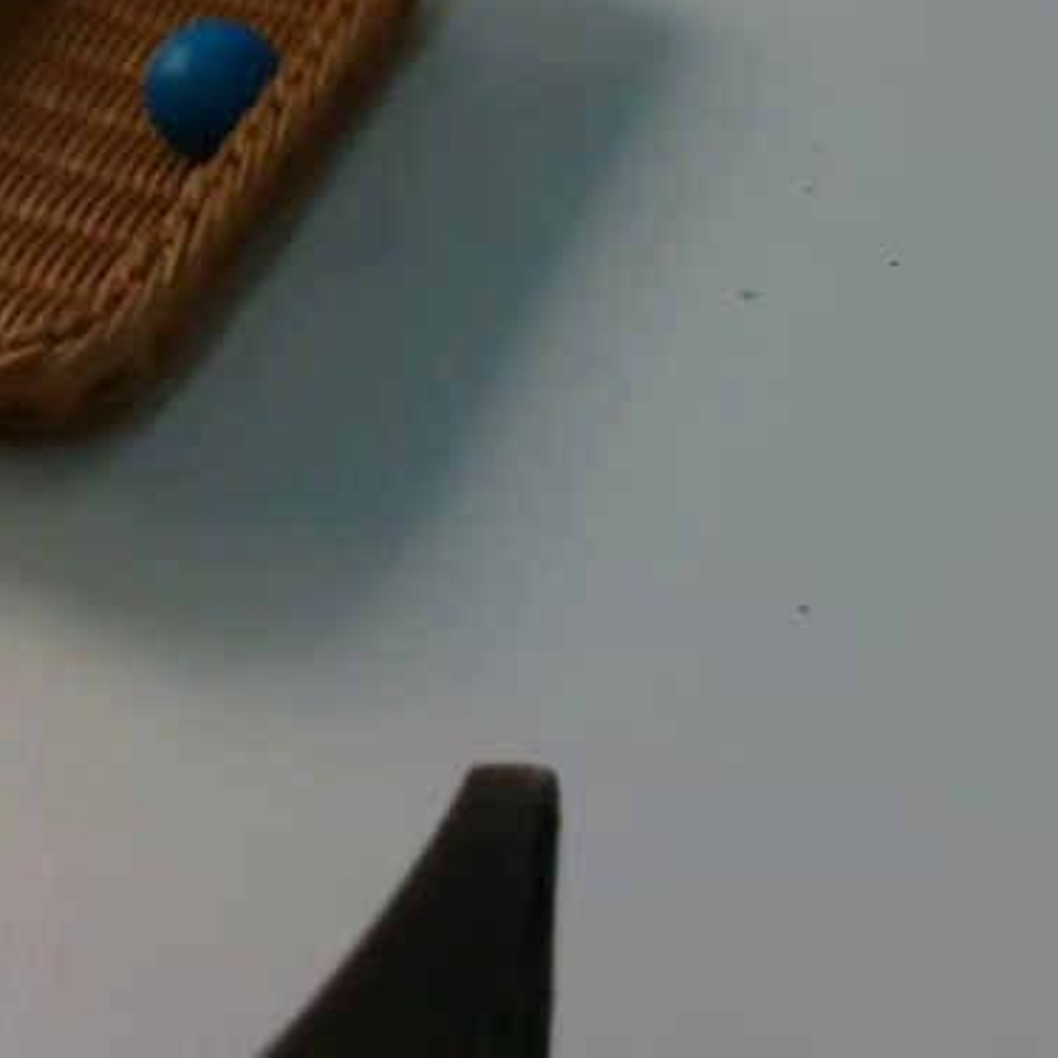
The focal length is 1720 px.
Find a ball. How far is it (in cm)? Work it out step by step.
Position in the image: (210, 83)
Edges: (159, 133), (247, 26)
Span in pixels = √((247 − 159)² + (133 − 26)²) = 139 px
True span ≈ 4.6 cm
Depth = focal length × true span ÷ span in pixels = 1720 × 4.6 ÷ 139 = 56.9 cm
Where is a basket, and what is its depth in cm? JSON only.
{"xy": [355, 15], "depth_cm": 54.3}
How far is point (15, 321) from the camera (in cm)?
51.9
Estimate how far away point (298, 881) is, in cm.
40.2
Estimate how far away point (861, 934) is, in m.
0.399
